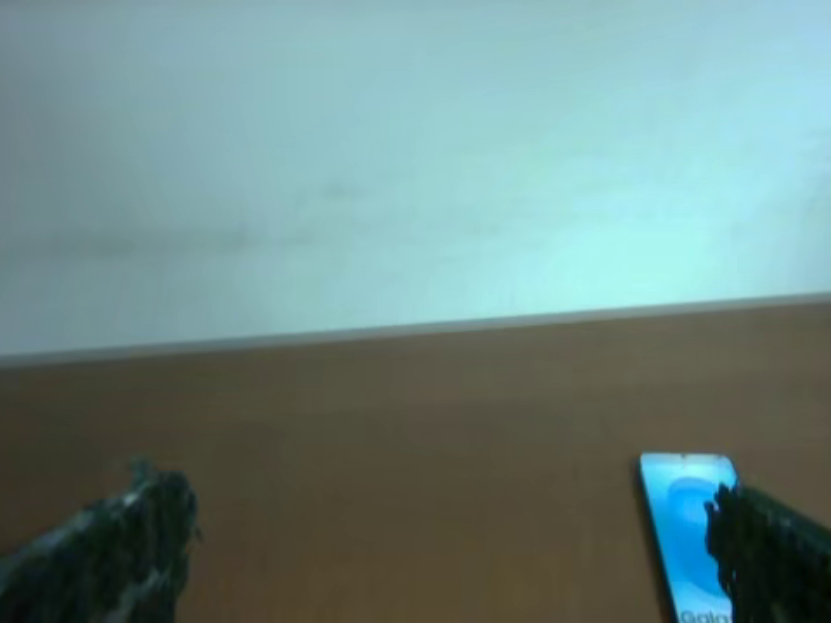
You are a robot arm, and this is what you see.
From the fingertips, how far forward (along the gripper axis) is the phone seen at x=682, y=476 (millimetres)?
Around 273 mm to go.

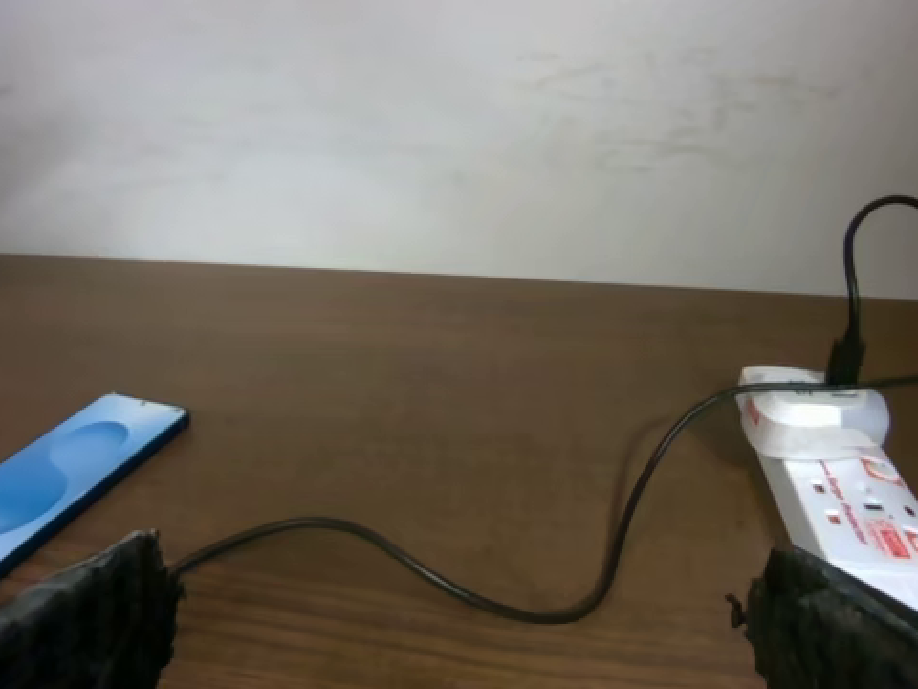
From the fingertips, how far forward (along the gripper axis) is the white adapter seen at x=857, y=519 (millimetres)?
Around 167 mm to go.

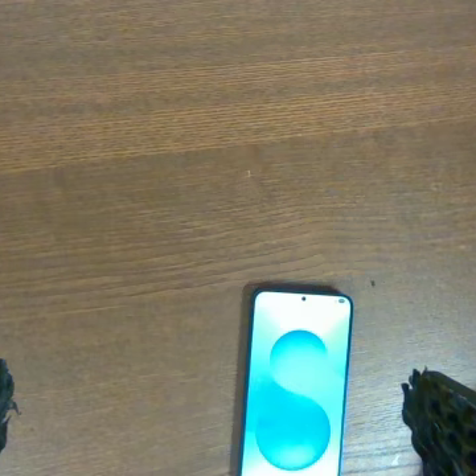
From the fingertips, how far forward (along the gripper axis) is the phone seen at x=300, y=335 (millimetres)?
Around 183 mm to go.

